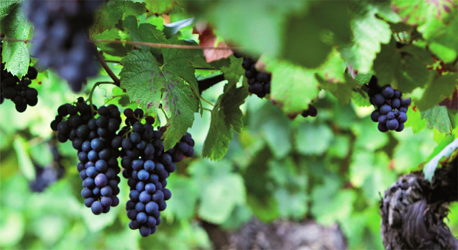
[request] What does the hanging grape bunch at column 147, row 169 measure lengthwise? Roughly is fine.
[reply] It's about 15cm long.
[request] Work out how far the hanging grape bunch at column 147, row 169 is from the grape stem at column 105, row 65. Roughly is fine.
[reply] Close to 13cm.
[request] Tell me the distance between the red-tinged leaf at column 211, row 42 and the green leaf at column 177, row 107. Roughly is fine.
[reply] About 10cm apart.
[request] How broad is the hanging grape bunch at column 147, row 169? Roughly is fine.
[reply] I'd say 9cm.
